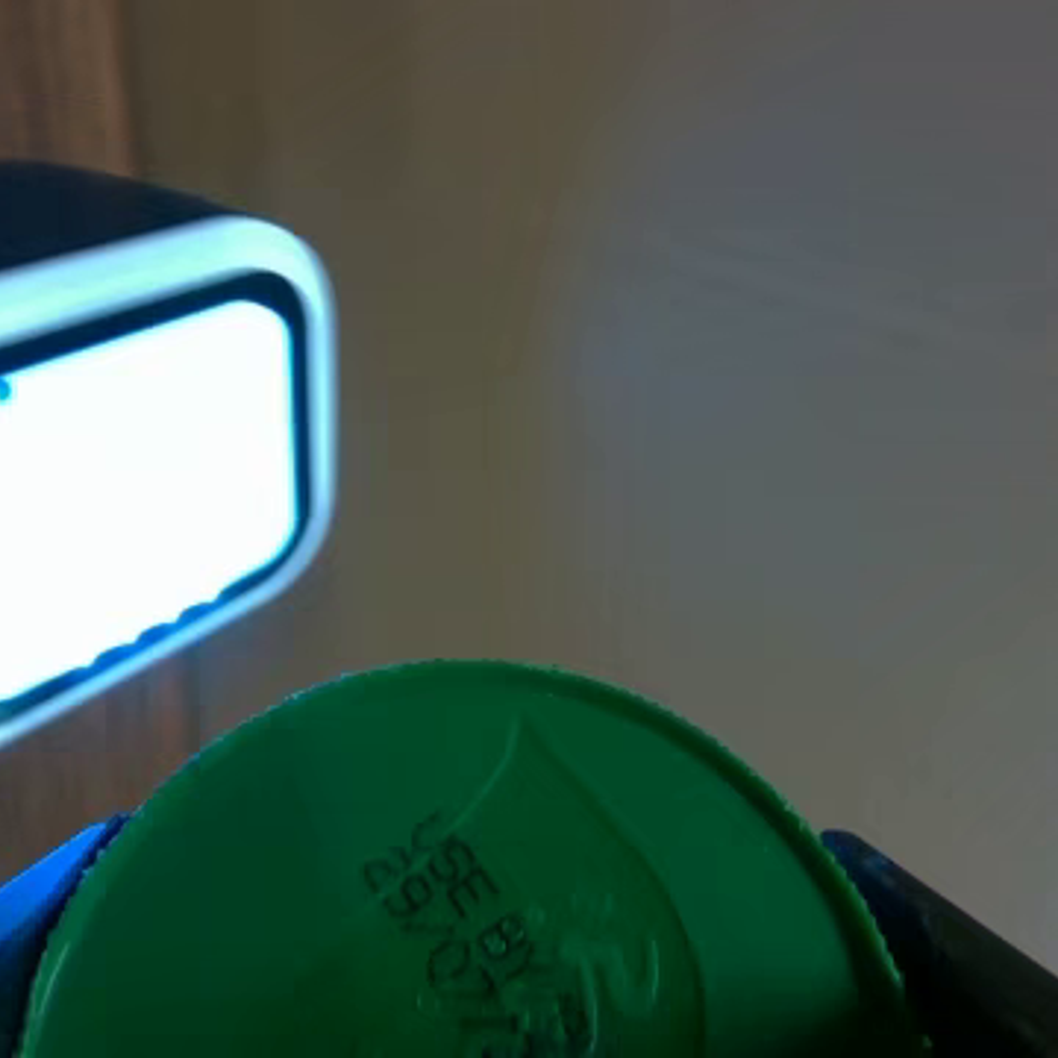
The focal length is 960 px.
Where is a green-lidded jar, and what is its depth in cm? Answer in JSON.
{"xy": [465, 865], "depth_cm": 7.2}
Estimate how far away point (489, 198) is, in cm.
21.7
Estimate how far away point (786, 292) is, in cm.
19.9
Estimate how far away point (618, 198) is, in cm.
20.4
